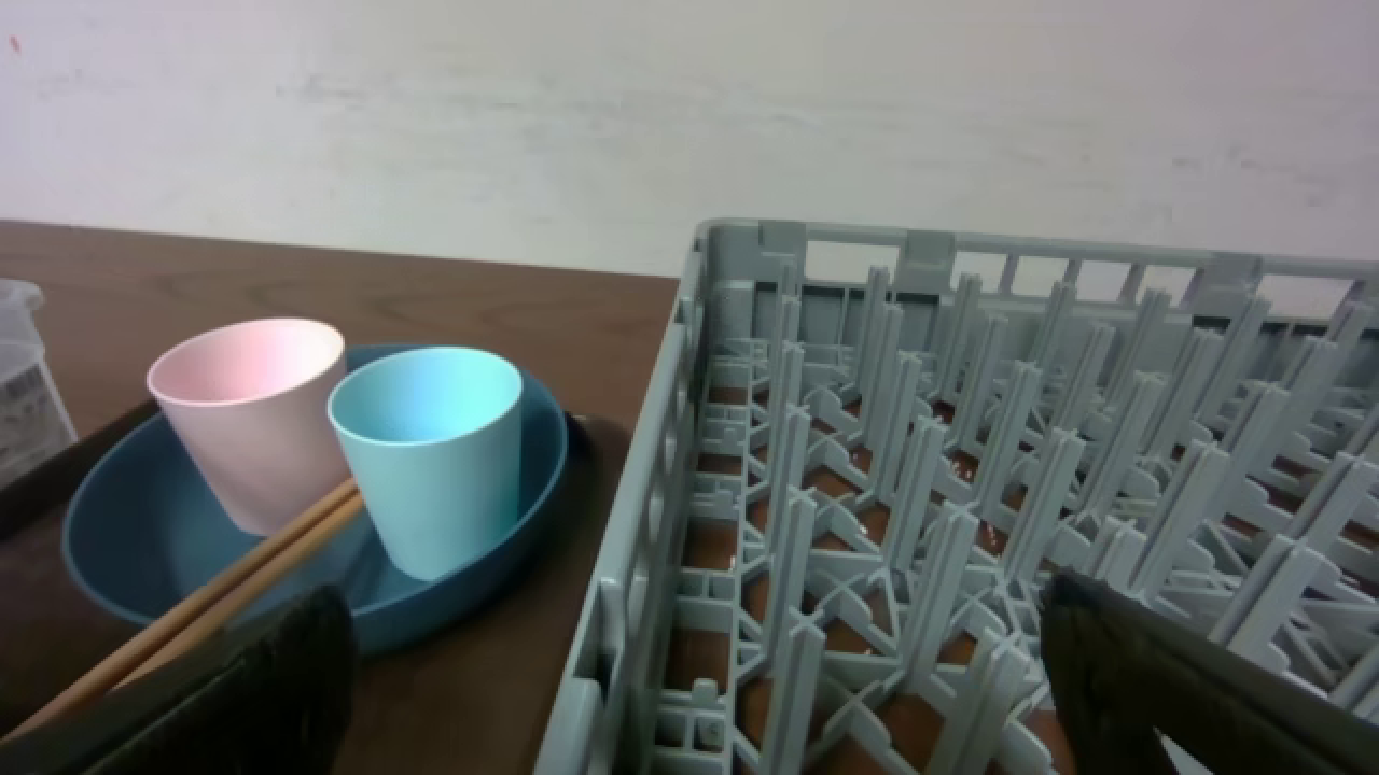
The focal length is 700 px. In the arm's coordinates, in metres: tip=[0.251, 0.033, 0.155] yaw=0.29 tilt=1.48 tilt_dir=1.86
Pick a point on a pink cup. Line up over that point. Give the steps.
Pink cup: pixel (251, 420)
Going straight down, the gripper lands: below the image
Error right in the image ≈ -0.174 m
Error up in the image ≈ 0.171 m
Image right, in the arm's axes = (cos(yaw), sin(yaw)) = (cos(0.29), sin(0.29)) = (0.958, 0.286)
Image up, in the arm's axes = (-sin(yaw), cos(yaw)) = (-0.286, 0.958)
Move = error right × image right + error up × image up = -0.174 × (0.958, 0.286) + 0.171 × (-0.286, 0.958) = (-0.216, 0.114) m
Target = tip + move = (0.251, 0.033) + (-0.216, 0.114) = (0.035, 0.147) m
Length of the move = √((-0.216)² + 0.114²) = 0.244 m
Already lined up (within 0.02 m)? 0.244 ≥ 0.02, so no
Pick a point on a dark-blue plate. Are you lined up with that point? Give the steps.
Dark-blue plate: pixel (151, 537)
Going straight down, the gripper lands: below the image
Error right in the image ≈ -0.232 m
Error up in the image ≈ 0.164 m
Image right, in the arm's axes = (cos(yaw), sin(yaw)) = (cos(0.29), sin(0.29)) = (0.958, 0.286)
Image up, in the arm's axes = (-sin(yaw), cos(yaw)) = (-0.286, 0.958)
Move = error right × image right + error up × image up = -0.232 × (0.958, 0.286) + 0.164 × (-0.286, 0.958) = (-0.269, 0.091) m
Target = tip + move = (0.251, 0.033) + (-0.269, 0.091) = (-0.018, 0.124) m
Length of the move = √((-0.269)² + 0.091²) = 0.284 m
Lined up (within 0.02 m)? 0.284 ≥ 0.02, so no
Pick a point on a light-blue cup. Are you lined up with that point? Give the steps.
Light-blue cup: pixel (427, 405)
Going straight down, the gripper lands: below the image
Error right in the image ≈ -0.115 m
Error up in the image ≈ 0.203 m
Image right, in the arm's axes = (cos(yaw), sin(yaw)) = (cos(0.29), sin(0.29)) = (0.958, 0.286)
Image up, in the arm's axes = (-sin(yaw), cos(yaw)) = (-0.286, 0.958)
Move = error right × image right + error up × image up = -0.115 × (0.958, 0.286) + 0.203 × (-0.286, 0.958) = (-0.168, 0.162) m
Target = tip + move = (0.251, 0.033) + (-0.168, 0.162) = (0.083, 0.195) m
Length of the move = √((-0.168)² + 0.162²) = 0.233 m
Lined up (within 0.02 m)? 0.233 ≥ 0.02, so no
